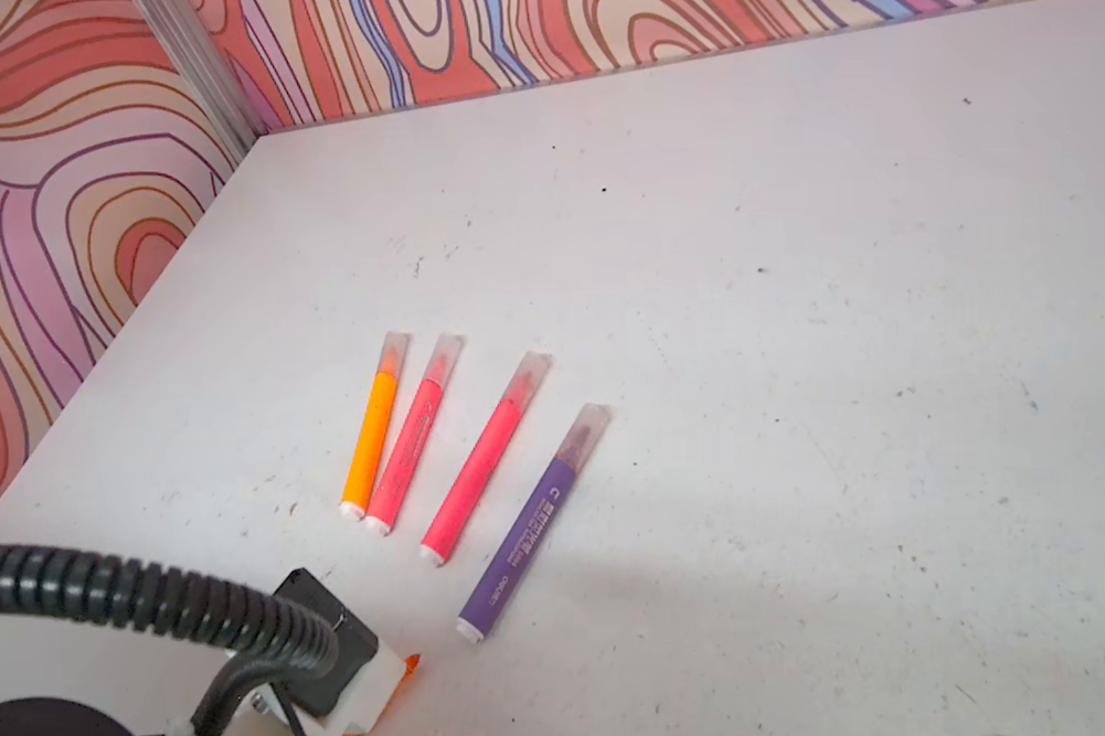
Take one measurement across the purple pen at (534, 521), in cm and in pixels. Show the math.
Actual size ≈ 14.1 cm
Opposite edges: (466, 637), (603, 406)
Size in pixels = √((603 − 466)² + (637 − 406)²) = 269 px
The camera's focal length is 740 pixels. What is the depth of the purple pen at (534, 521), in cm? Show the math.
Distance from the camera = focal length × actual size ÷ size in pixels = 740 × 14.1 ÷ 269 = 38.8 cm
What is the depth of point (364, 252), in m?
0.609
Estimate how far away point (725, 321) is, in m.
0.425
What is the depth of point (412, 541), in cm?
41.8
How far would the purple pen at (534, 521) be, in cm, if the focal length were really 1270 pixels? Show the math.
Distance from the camera = focal length × actual size ÷ size in pixels = 1270 × 14.1 ÷ 269 = 66.6 cm
